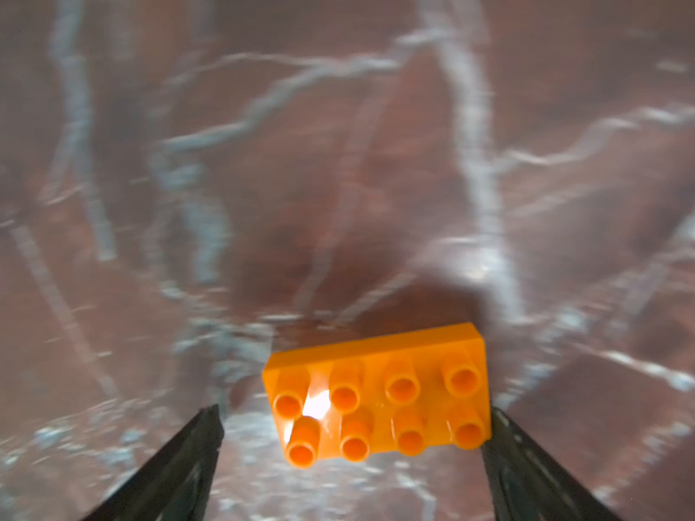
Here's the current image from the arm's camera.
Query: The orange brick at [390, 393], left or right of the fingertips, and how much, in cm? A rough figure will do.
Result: right: 1
